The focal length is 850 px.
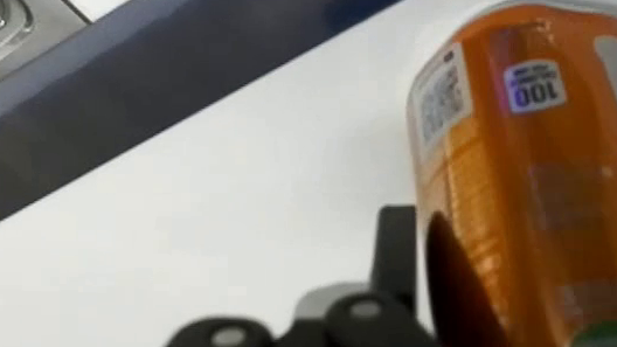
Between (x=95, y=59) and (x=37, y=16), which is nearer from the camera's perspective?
(x=95, y=59)

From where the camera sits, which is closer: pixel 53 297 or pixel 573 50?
pixel 573 50

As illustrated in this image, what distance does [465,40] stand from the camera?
0.572ft

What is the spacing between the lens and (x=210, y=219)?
0.723ft

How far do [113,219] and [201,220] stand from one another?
2.1 cm

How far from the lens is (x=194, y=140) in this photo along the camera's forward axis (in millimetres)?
203

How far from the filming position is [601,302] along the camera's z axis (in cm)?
12.5

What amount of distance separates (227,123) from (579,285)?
3.82 inches

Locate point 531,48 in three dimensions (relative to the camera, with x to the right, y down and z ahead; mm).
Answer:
(43, -24, 162)

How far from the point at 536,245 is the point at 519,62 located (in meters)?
0.042

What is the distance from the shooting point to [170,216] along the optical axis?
0.722ft

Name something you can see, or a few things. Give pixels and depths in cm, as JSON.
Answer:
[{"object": "can", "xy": [539, 129], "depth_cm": 14.9}, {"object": "cabinet", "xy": [133, 60], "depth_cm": 24.2}]

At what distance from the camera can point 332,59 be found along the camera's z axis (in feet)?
0.609

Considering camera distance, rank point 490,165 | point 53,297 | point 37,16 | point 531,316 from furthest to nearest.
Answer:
point 37,16, point 53,297, point 490,165, point 531,316

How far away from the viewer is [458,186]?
155 millimetres

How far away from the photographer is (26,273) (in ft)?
0.774

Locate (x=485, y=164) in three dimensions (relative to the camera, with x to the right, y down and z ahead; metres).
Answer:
(0.032, -0.002, 0.152)

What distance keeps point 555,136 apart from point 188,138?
90 millimetres
